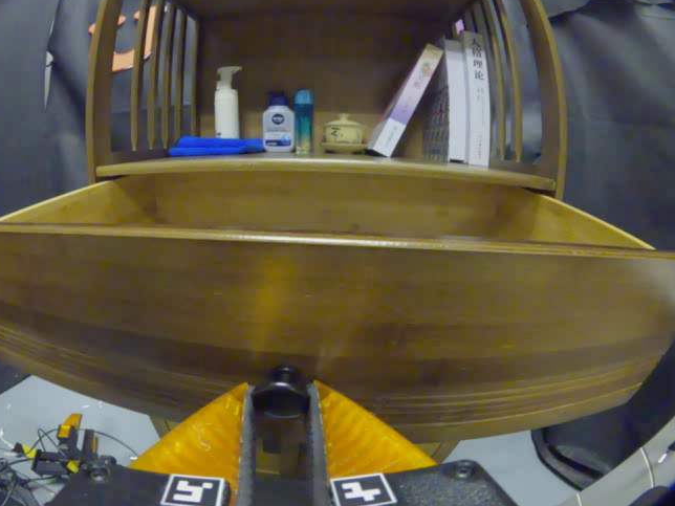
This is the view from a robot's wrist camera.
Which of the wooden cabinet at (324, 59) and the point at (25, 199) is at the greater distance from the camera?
I'd go with the point at (25, 199).
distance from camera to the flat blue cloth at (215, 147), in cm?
About 48 cm from the camera.
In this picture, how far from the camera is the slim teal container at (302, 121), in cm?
56 cm from the camera.
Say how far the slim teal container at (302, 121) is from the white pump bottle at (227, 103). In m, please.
Straight line: 0.14 m.
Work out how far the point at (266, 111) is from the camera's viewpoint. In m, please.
About 0.55 m.
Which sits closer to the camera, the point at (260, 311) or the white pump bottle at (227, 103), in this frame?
Should be the point at (260, 311).
